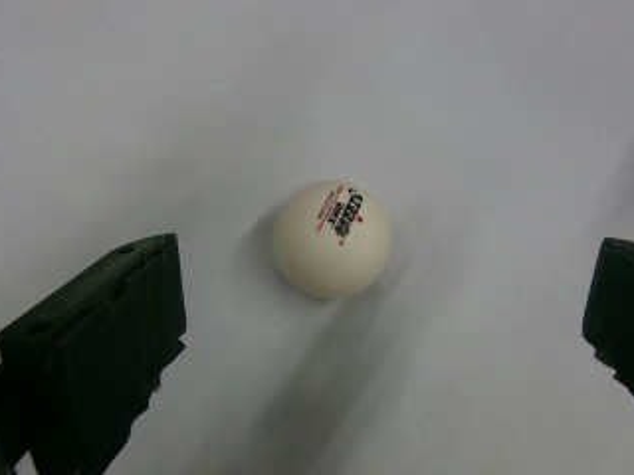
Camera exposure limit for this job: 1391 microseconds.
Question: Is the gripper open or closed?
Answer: The gripper is open.

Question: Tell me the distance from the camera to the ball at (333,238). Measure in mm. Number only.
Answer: 128

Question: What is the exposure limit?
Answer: 1391 microseconds

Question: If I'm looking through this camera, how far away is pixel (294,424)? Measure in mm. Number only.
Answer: 145

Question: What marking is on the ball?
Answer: Black and red printing

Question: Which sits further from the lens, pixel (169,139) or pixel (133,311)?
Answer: pixel (169,139)

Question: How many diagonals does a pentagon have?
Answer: Five diagonals

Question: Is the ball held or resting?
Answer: The ball is resting on the pale surface.

